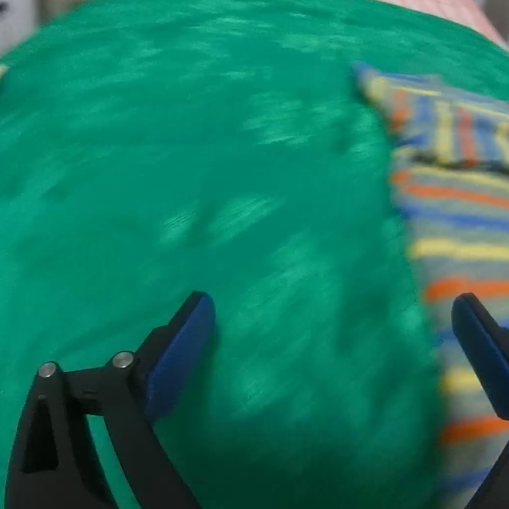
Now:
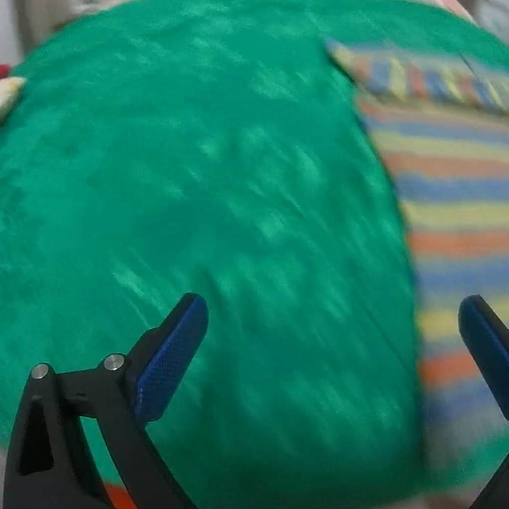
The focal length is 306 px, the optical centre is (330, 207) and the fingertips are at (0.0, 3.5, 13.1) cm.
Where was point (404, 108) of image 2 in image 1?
[449, 171]
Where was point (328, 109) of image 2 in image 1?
[351, 170]
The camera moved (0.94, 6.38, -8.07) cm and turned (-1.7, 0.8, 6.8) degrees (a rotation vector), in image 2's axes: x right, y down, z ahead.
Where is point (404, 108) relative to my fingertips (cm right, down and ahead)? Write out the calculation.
Match in image 1: (449, 171)
Lens distortion: too large to triangulate
Estimated depth: about 30.0 cm
Right of the camera: about 7.7 cm
Down from the camera: about -10.4 cm
Offset = (right, down, depth) - fingertips = (7.7, -10.4, 30.0) - (0.0, 3.5, 13.1) = (7.7, -13.9, 16.9) cm
If I closed now, would that point be between the fingertips? no
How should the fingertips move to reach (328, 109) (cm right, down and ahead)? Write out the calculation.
Match in image 1: (351, 170)
Lens distortion: too large to triangulate
Estimated depth: about 29.2 cm
Right of the camera: about -0.2 cm
Down from the camera: about -9.8 cm
Offset = (right, down, depth) - fingertips = (-0.2, -9.8, 29.2) - (0.0, 3.5, 13.1) = (-0.2, -13.3, 16.1) cm
If I closed now, would that point be between the fingertips? no
